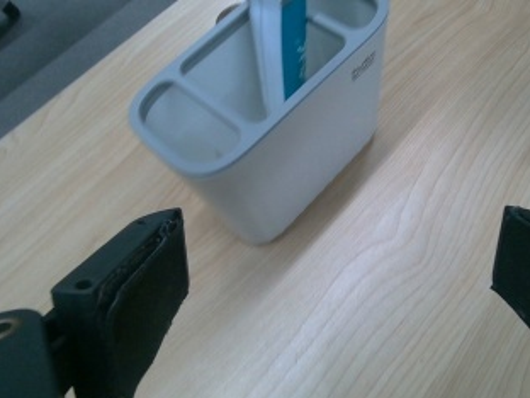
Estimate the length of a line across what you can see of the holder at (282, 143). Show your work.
Real span ≈ 13.2 cm
Edge pixels: (216, 21), (353, 158)
Span in pixels = sqrt((353 - 216)^2 + (158 - 21)^2) = 194 px
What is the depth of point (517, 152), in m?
0.277
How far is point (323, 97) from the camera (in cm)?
19.4
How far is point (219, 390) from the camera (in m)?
0.232
